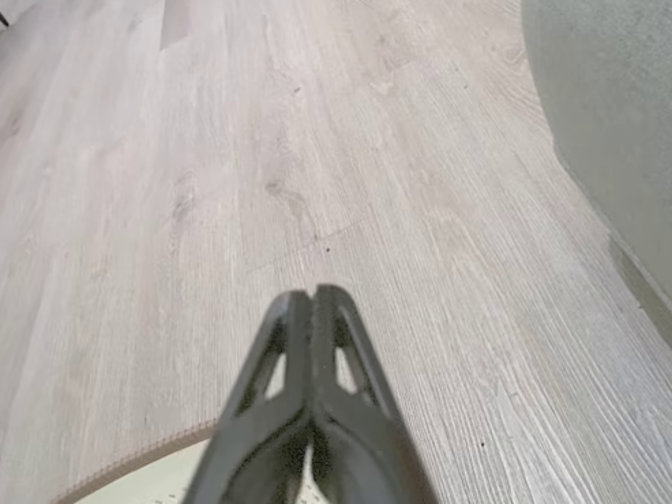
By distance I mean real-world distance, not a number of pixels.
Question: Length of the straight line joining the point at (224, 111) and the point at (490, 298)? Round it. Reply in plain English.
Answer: Straight-line distance, the point at (224, 111) to the point at (490, 298): 74 centimetres.

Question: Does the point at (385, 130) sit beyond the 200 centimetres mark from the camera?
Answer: no

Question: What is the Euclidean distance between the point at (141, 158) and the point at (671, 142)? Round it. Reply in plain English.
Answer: The estimated distance from the point at (671, 142) to the point at (141, 158) is 110 centimetres.

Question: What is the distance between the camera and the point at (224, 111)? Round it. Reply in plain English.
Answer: Relative to the camera, the point at (224, 111) sits at a depth of 126 centimetres.

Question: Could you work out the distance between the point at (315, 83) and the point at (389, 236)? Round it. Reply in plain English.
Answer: distance from the point at (315, 83) to the point at (389, 236) is roughly 45 centimetres

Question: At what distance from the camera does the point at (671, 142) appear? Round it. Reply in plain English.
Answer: Relative to the camera, the point at (671, 142) sits at a depth of 34 centimetres.

